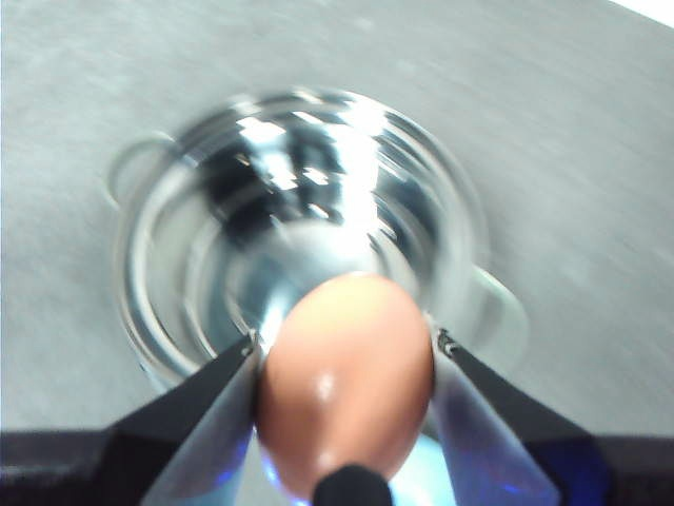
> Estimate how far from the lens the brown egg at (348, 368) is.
4.2 in
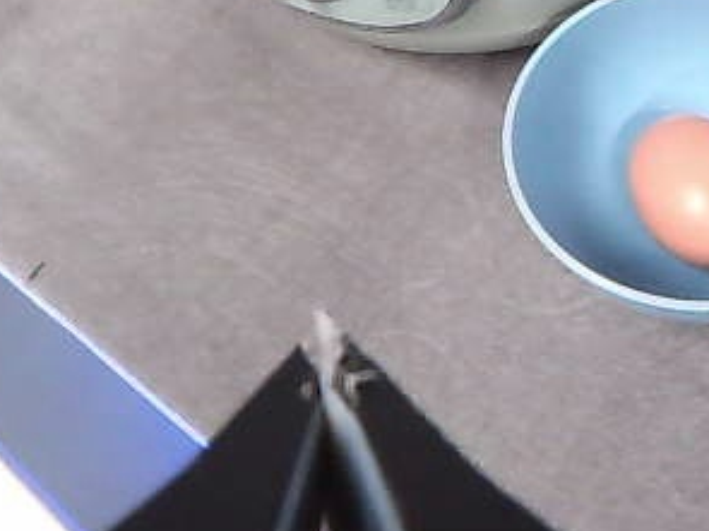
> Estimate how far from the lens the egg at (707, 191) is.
13.7 in
